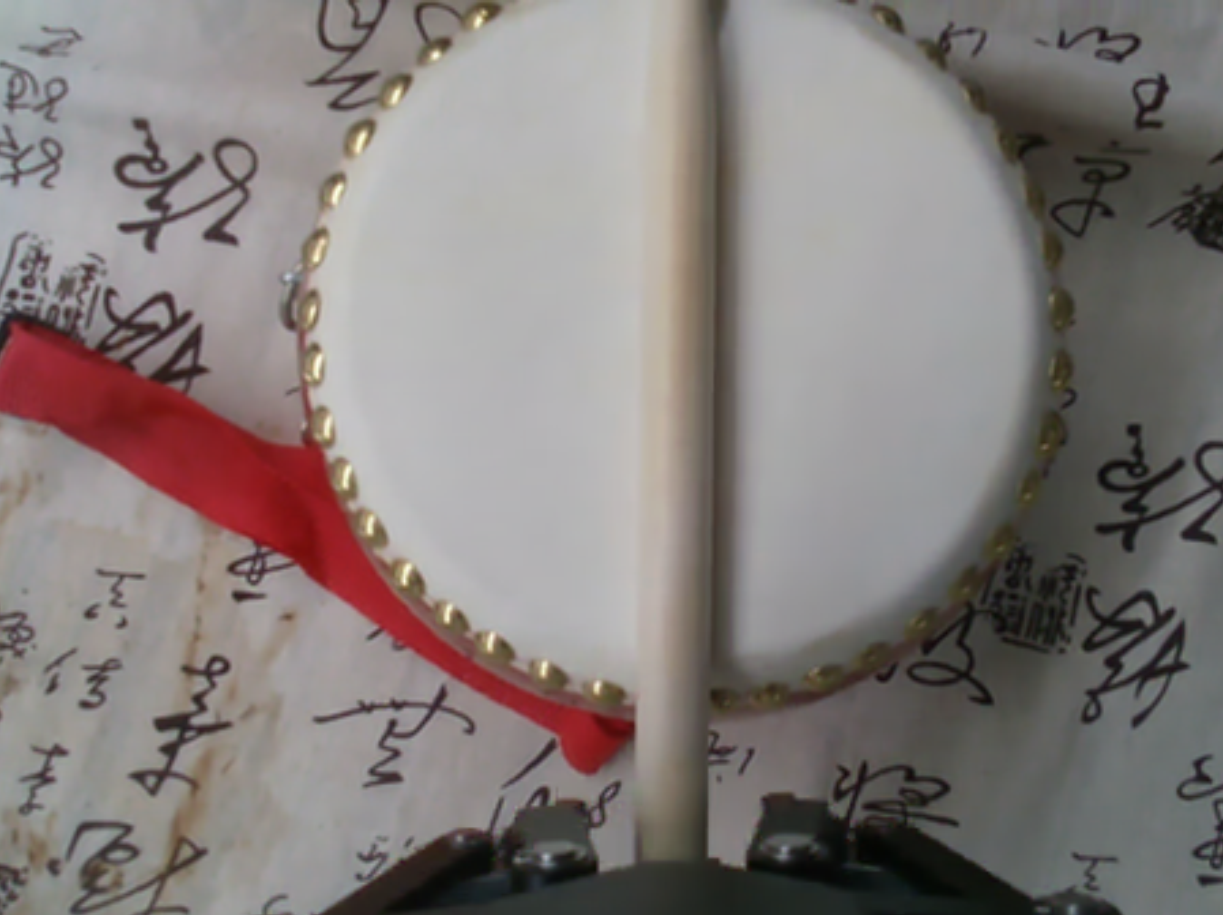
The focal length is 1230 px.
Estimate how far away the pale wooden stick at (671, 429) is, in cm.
25.3
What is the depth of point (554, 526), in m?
0.25
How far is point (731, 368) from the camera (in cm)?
25.1
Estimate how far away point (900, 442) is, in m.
0.25
